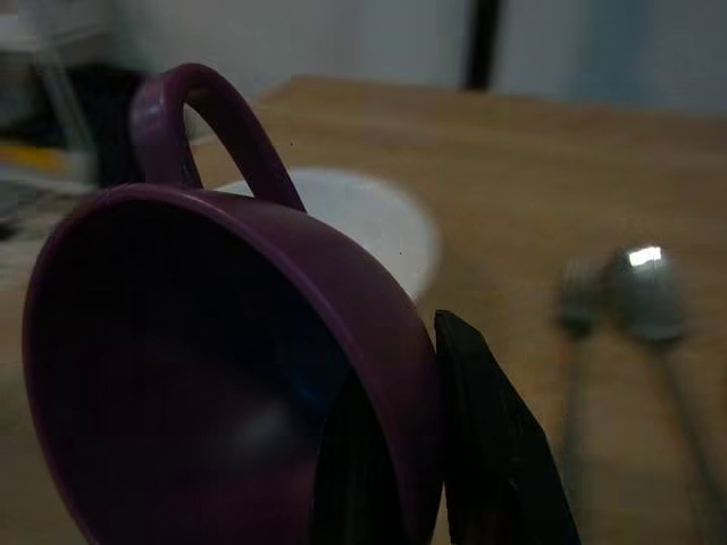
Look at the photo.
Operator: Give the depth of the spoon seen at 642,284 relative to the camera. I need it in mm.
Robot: 225 millimetres.
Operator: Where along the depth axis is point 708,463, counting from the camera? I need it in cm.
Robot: 16.3 centimetres.
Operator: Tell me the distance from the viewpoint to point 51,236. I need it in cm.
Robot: 7.4 centimetres.
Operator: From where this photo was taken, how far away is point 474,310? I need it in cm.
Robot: 22.5 centimetres.
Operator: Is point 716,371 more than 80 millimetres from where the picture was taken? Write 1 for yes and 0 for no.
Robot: 1
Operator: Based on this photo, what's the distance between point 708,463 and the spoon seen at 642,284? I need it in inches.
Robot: 3.5 inches.
